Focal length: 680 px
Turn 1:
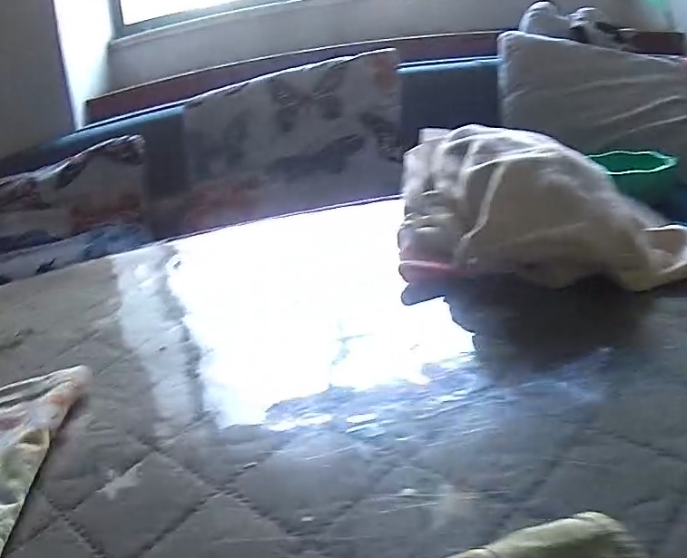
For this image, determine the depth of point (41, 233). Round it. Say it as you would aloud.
one hundred seventy-nine centimetres
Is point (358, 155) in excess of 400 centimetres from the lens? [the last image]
no
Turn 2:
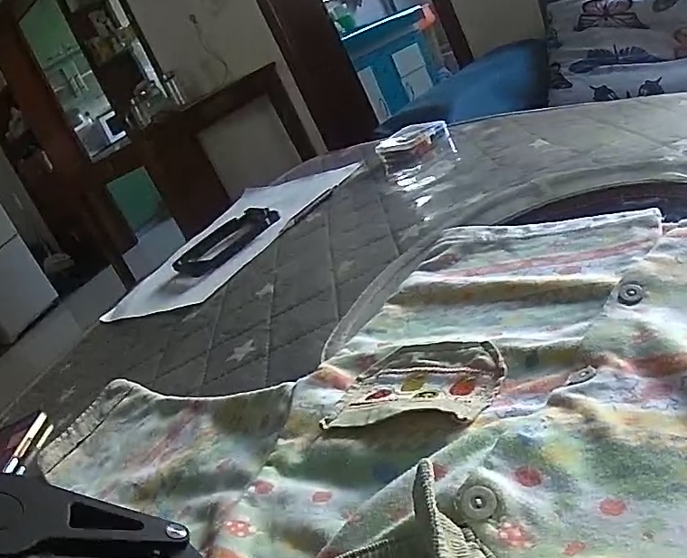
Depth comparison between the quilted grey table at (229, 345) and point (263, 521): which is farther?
the quilted grey table at (229, 345)
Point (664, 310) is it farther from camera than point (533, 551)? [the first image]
yes
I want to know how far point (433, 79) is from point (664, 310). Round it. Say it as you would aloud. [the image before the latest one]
one hundred sixty-seven centimetres
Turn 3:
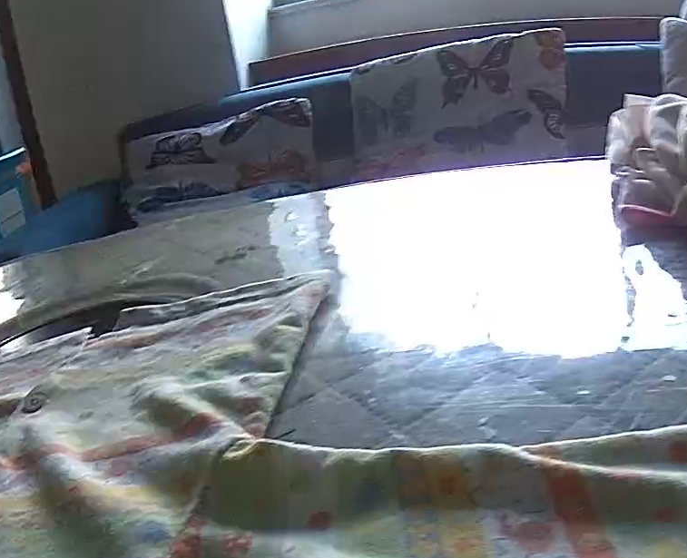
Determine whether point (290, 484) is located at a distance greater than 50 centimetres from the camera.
no
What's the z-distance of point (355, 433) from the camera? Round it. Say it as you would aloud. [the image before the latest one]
thirty-one centimetres
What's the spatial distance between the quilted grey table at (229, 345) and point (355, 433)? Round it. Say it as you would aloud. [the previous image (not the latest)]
twenty-one centimetres
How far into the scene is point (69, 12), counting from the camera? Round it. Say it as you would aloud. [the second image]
three hundred sixty centimetres
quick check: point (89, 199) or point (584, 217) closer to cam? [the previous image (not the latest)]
point (584, 217)
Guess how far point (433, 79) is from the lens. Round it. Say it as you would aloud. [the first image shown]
one hundred ninety centimetres
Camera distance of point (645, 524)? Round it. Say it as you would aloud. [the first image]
twenty centimetres
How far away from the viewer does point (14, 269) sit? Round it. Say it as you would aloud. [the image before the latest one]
four hundred nineteen centimetres
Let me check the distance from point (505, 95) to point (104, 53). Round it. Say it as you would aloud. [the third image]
one hundred thirty-two centimetres
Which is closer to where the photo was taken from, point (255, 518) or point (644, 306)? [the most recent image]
point (255, 518)
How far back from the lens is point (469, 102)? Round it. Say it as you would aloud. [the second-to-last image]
one hundred sixty-five centimetres
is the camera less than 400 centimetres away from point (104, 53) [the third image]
yes
